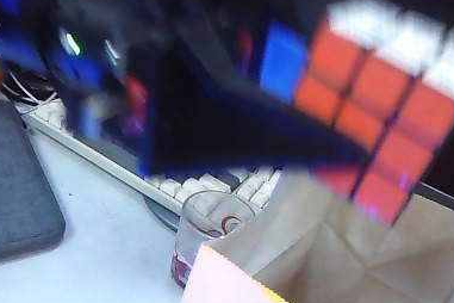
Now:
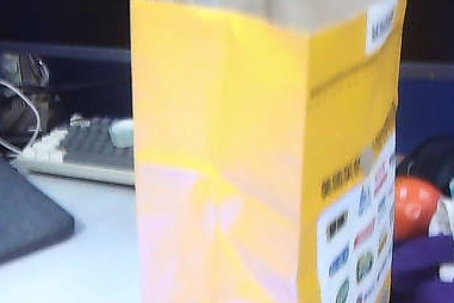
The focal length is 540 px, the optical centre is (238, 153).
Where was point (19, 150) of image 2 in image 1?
[34, 103]
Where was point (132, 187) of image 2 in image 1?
[136, 188]
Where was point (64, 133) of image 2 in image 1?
hidden
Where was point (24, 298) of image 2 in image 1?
out of view
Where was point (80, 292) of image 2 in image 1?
out of view
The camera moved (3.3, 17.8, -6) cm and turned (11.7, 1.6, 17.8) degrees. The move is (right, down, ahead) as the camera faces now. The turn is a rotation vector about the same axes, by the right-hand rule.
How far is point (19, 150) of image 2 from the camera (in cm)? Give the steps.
Same point in image 1: (34, 103)
Lens distortion: small
With the camera's turn undone = (34, 103) rotated by (-11.7, -1.6, -17.8) degrees = (25, 281)
Parallax in y = 281 - 150 = 131 px
Pixels from centre = 281 - 153 = 128 px
Depth = (focal length * move down - pixels from centre * move ahead) / parallax = (540 * 17.8 - 128 * (-6)) / 131 = (9612 - (-768)) / 131 = 10380 / 131 = 79.2 cm
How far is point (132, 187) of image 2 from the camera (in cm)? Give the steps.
Same point in image 1: (136, 188)
Lens distortion: small
With the camera's turn undone = (136, 188) rotated by (-11.7, -1.6, -17.8) degrees = (150, 334)
Parallax in y = 334 - 187 = 147 px
Pixels from centre = 334 - 153 = 181 px
Depth = (focal length * move down - pixels from centre * move ahead) / parallax = (540 * 17.8 - 181 * (-6)) / 147 = (9612 - (-1086)) / 147 = 10698 / 147 = 72.8 cm
